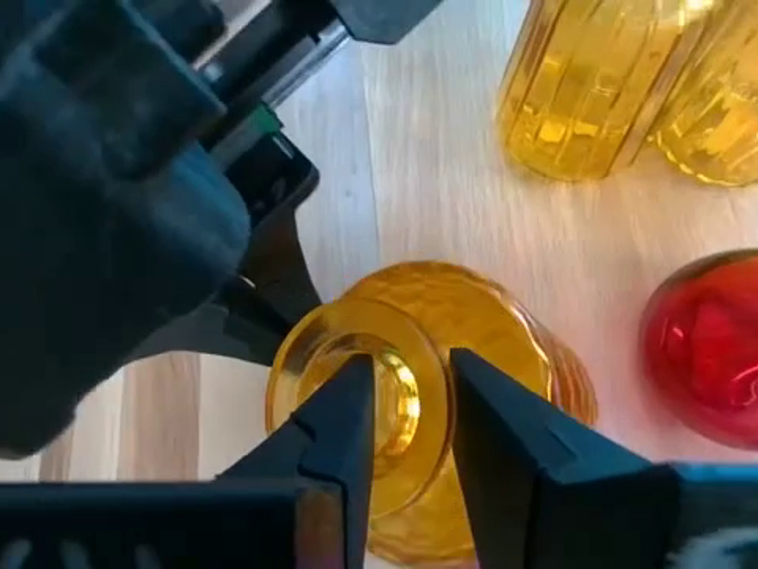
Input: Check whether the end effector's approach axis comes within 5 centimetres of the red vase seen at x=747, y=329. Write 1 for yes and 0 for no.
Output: 0
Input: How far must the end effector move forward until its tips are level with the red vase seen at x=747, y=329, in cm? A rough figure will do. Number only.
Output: 5
